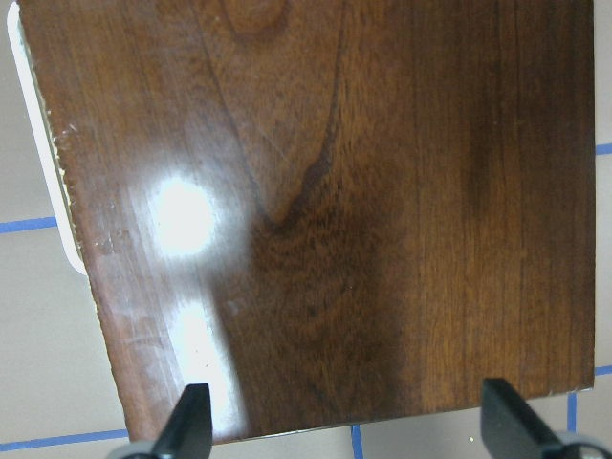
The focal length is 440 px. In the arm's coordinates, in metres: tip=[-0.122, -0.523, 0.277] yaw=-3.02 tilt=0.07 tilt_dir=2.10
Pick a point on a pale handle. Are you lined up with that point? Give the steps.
Pale handle: at (38, 143)
Going straight down, the gripper lands at: (329, 314)
Offset right in the image ~ -0.257 m
Offset up in the image ~ 0.099 m
Image right, in the arm's axes = (cos(yaw), sin(yaw)) = (cos(-3.02), sin(-3.02)) = (-0.993, -0.121)
Image up, in the arm's axes = (-sin(yaw), cos(yaw)) = (0.121, -0.993)
Move = offset right * image right + offset up * image up = -0.257 * (-0.993, -0.121) + 0.099 * (0.121, -0.993) = (0.267, -0.067) m
Target = tip + move = (-0.122, -0.523) + (0.267, -0.067) = (0.145, -0.590) m
Length of the move = sqrt(0.267**2 + (-0.067)**2) = 0.275 m
Lined up (within 0.02 m)? 0.275 >= 0.02, so no
